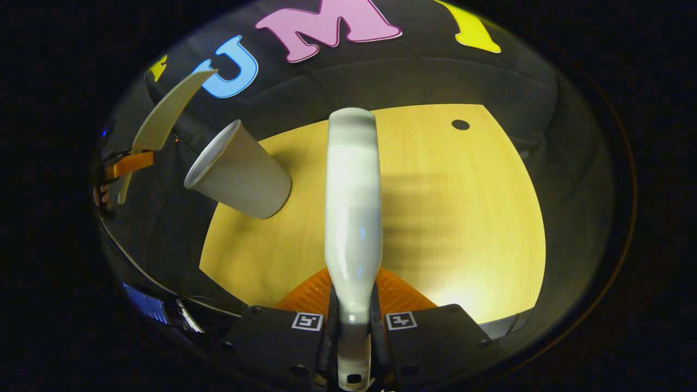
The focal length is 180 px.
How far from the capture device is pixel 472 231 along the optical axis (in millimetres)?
184

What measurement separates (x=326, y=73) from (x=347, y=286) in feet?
1.170

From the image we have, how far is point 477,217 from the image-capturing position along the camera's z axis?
18.9cm

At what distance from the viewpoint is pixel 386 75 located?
24.5 centimetres

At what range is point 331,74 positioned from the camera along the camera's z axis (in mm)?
241

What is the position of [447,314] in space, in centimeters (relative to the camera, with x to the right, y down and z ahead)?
(5.0, 6.6, 6.0)

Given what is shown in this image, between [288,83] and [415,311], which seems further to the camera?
[288,83]

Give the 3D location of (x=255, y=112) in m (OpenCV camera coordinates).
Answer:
(-0.222, -0.235, 0.321)

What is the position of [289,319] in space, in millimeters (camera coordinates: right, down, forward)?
(-29, 66, 62)

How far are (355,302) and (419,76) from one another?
1.296 feet

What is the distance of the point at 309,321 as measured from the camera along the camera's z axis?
63 mm

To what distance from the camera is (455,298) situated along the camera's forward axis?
15.6 cm

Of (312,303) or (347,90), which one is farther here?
(347,90)

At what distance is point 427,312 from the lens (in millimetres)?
66

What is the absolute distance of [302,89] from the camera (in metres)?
0.272

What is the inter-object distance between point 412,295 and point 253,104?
1.498 ft

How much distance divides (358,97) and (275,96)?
0.578 feet

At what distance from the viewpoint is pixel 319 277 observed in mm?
118

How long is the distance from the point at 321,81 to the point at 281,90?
0.084 metres

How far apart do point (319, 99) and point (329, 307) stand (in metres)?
0.386

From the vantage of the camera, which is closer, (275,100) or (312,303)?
(312,303)
